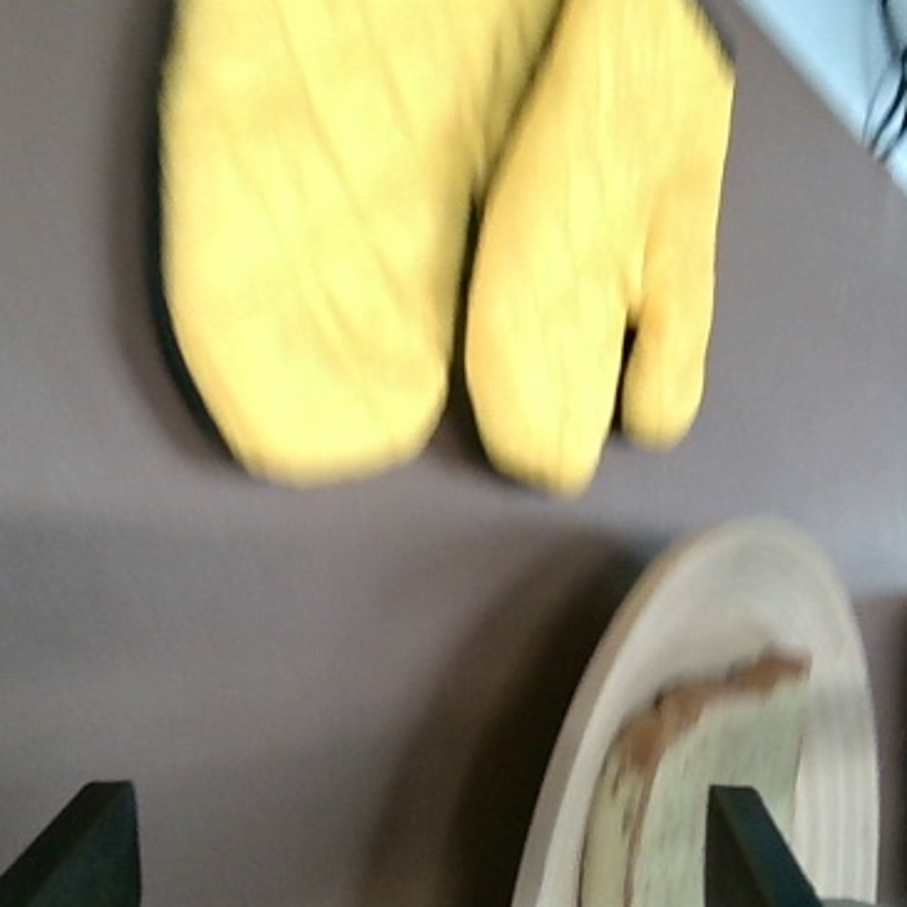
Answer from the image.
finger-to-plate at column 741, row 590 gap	252 mm.
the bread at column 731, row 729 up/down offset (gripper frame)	Down: 45 mm.
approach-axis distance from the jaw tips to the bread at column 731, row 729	181 mm.
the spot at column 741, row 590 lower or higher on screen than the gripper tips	Higher.
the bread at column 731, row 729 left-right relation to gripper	Right.
